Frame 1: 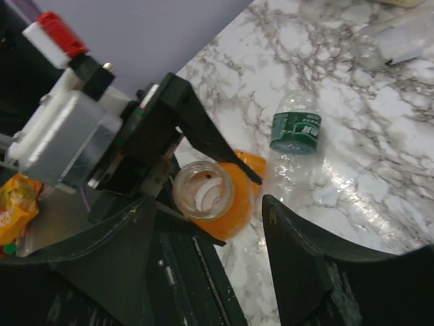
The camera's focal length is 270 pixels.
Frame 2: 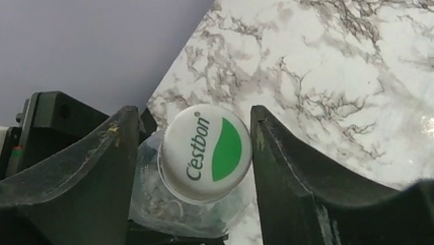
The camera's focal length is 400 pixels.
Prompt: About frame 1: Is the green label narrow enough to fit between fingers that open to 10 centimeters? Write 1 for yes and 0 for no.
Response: 1

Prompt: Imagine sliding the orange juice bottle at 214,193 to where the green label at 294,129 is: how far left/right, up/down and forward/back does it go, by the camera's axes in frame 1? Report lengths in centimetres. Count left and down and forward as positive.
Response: [-11.8, -7.3, 22.9]

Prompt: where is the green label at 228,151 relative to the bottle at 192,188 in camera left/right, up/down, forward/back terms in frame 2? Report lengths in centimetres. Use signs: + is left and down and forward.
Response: [-1.2, -1.1, 0.4]

